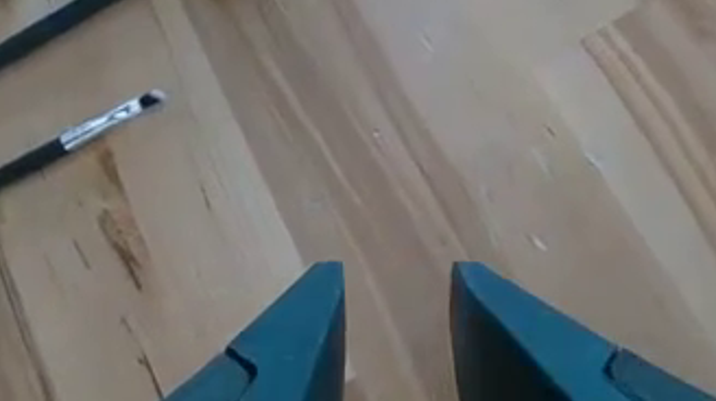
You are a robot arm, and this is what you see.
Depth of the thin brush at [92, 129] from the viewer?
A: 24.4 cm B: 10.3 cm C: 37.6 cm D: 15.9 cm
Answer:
A: 24.4 cm
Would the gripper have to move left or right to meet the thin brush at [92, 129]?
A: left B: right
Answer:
A: left
